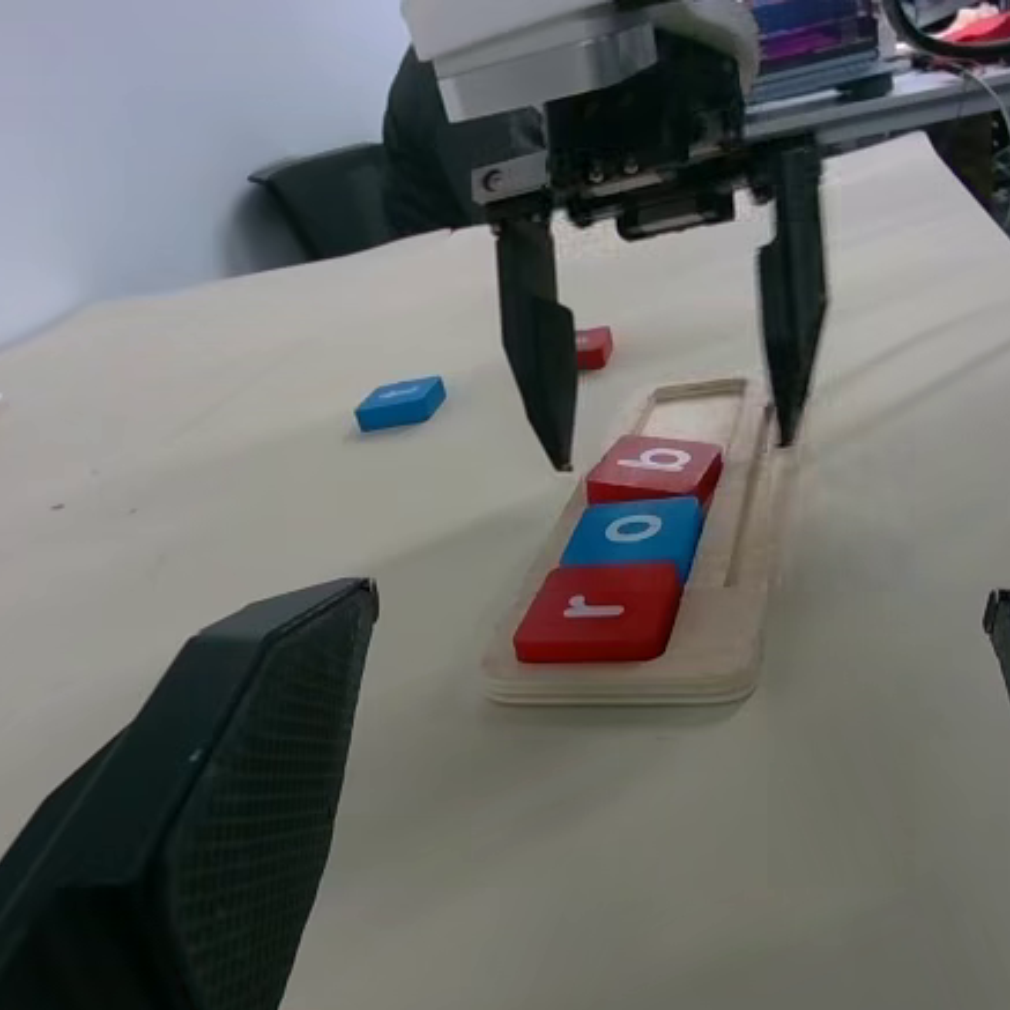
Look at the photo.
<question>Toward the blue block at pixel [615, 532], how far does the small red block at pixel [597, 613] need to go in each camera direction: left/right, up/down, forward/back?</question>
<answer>4 millimetres to the right; 19 millimetres up; 28 millimetres forward.</answer>
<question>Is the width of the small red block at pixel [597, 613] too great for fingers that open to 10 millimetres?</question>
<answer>Yes.</answer>
